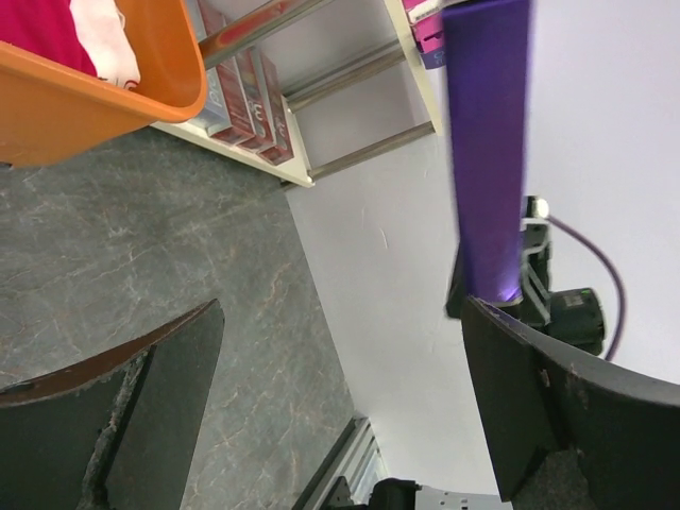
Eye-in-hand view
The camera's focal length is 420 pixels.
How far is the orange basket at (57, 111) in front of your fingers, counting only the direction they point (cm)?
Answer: roughly 16cm
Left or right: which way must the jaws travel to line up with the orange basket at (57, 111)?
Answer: left
